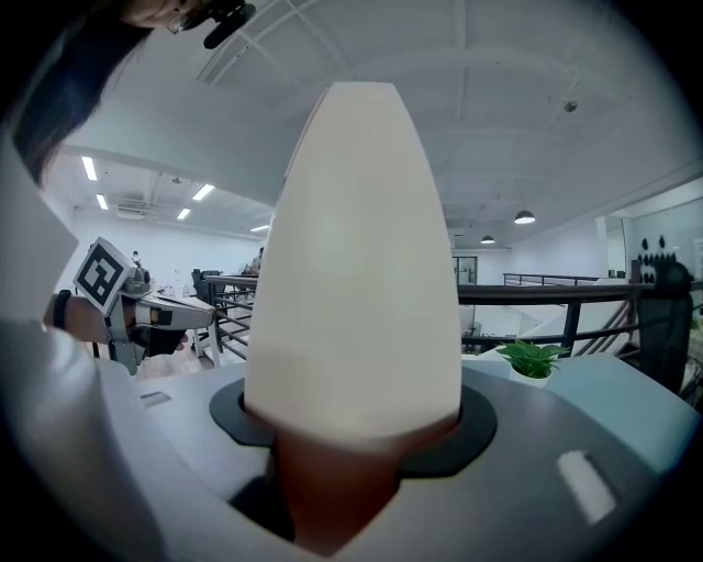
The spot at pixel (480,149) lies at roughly 2.07 m from the camera.
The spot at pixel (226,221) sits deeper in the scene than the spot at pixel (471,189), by 1.51 m.
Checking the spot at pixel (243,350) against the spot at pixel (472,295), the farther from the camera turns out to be the spot at pixel (243,350).
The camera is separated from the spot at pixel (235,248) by 5.20 m.
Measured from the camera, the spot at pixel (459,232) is 4.86 m away.
